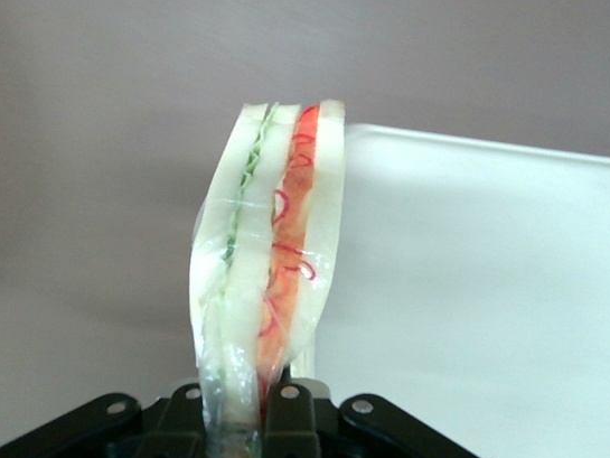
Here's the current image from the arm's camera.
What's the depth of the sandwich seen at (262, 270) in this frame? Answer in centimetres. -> I'd say 12.8 cm.
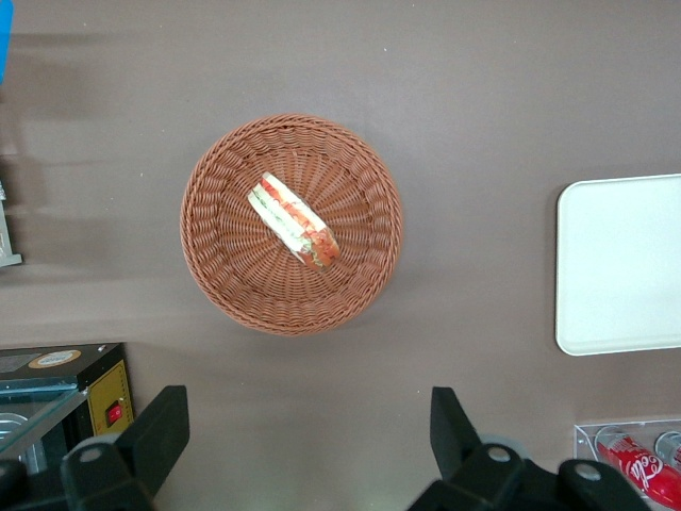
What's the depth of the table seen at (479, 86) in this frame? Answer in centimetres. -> I'd say 57.2 cm.
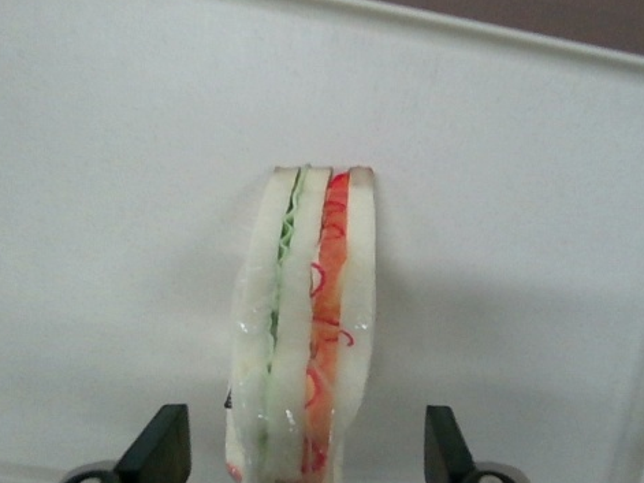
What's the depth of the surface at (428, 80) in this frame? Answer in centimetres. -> I'd say 23.9 cm.
